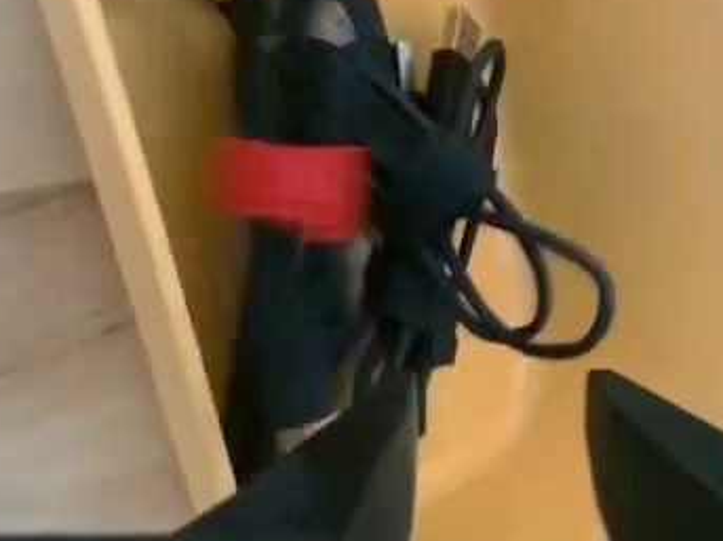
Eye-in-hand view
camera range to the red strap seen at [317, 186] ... 14.1 cm.
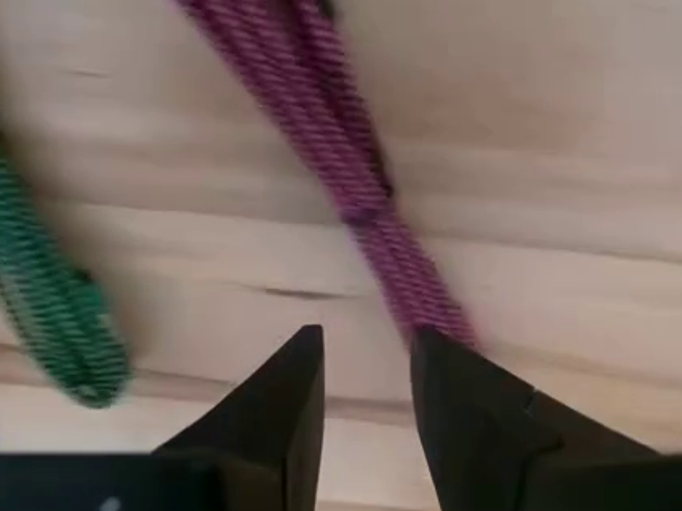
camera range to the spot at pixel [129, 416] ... 17.1 cm.
